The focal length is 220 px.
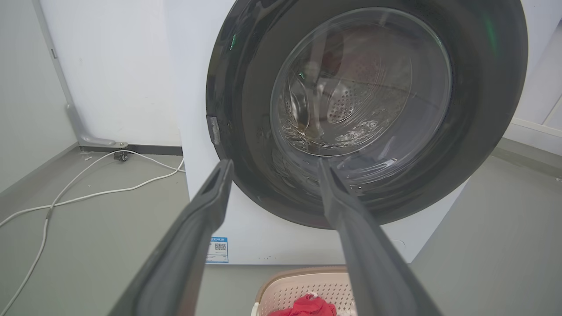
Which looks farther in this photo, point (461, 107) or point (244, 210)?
point (244, 210)

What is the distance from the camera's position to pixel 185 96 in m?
0.347

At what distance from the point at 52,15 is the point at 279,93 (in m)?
0.995

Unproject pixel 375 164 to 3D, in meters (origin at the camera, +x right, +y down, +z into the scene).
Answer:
(0.200, 0.029, 0.448)

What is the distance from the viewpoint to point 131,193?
842 mm

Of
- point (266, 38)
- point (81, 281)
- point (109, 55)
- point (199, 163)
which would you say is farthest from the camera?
point (109, 55)

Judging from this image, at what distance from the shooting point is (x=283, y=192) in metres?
0.424

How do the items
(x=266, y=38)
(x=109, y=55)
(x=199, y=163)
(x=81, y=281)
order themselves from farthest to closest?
(x=109, y=55), (x=81, y=281), (x=199, y=163), (x=266, y=38)

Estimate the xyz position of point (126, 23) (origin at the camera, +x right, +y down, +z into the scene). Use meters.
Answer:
(-0.563, -0.468, 0.770)

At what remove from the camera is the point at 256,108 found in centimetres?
34.8

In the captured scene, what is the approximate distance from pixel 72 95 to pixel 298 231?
3.618 feet

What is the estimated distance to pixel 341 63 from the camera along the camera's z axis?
0.367 metres

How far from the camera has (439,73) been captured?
339mm

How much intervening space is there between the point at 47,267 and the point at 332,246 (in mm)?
800

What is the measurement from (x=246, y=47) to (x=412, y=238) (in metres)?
0.614

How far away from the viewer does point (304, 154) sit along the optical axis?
438mm

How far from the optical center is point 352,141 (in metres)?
0.453

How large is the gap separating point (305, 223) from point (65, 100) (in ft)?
3.675

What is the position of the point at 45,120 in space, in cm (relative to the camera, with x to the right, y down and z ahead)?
(-94.0, -11.9, 81.9)

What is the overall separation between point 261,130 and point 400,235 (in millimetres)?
471

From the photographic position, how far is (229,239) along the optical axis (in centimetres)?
53.1

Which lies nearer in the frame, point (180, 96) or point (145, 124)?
point (180, 96)

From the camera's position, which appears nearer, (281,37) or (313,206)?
(281,37)
